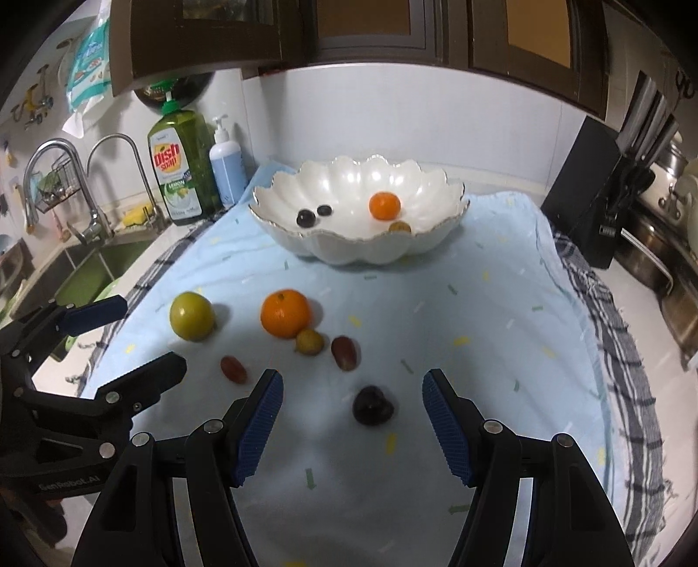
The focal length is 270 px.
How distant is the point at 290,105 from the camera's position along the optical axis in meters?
0.376

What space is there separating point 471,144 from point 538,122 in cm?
15.1

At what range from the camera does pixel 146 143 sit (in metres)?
0.412

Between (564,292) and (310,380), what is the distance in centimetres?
31.4

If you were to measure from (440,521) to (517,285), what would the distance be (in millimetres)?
261

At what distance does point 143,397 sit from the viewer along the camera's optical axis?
0.088m

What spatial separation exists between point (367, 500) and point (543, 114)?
60.3cm

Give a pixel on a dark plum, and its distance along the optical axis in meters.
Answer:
(372, 405), 0.170 meters

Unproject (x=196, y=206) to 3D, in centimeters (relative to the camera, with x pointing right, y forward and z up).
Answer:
(-29.0, 41.8, 17.3)

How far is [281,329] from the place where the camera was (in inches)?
8.84

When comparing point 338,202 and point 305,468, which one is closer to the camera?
point 305,468

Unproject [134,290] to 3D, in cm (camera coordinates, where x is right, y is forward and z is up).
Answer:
(-32.2, 30.0, 1.5)

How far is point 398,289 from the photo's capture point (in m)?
0.277

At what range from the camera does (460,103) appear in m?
0.339

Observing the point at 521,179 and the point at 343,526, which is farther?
the point at 521,179

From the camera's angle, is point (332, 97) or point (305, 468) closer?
point (305, 468)

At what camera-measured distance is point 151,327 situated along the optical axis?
0.246 meters

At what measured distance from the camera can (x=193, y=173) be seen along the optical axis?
37.5cm
